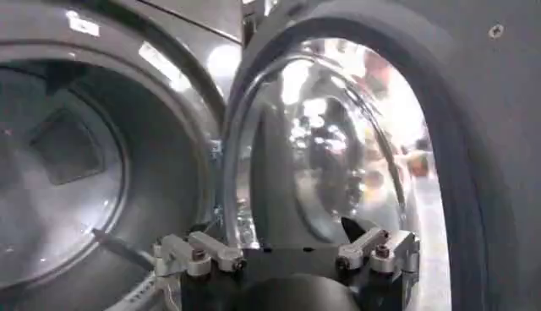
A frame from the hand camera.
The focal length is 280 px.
est. distance the surface at x=122, y=19 to the surface at x=165, y=63 - 94mm
the surface at x=22, y=49 camera range - 349mm
range to the surface at x=226, y=67 - 597mm
point-to-point distance the surface at x=202, y=59–the surface at x=226, y=67 - 65mm
